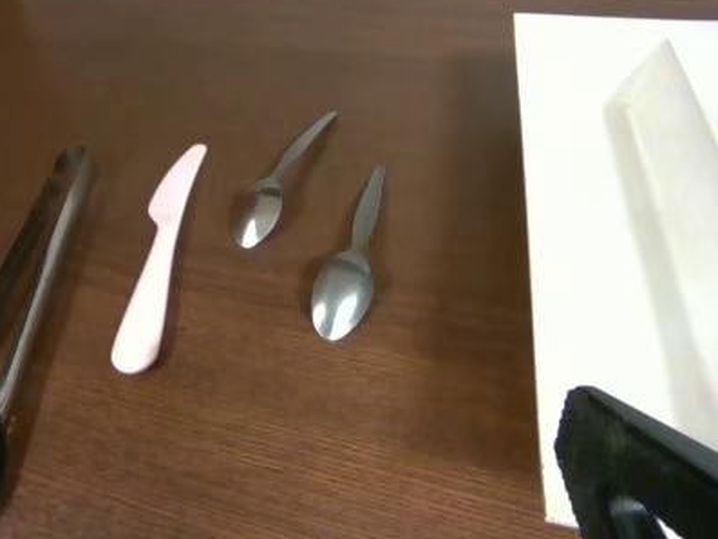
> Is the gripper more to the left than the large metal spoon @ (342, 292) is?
yes
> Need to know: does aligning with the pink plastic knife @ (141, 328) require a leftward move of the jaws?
yes
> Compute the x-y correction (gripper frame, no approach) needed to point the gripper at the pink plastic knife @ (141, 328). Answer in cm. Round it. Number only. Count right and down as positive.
-7, 10
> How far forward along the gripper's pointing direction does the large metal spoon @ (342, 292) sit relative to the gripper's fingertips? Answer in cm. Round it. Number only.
16
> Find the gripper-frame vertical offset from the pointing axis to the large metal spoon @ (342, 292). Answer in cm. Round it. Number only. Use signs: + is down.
8
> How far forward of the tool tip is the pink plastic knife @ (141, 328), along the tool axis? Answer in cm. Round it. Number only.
15
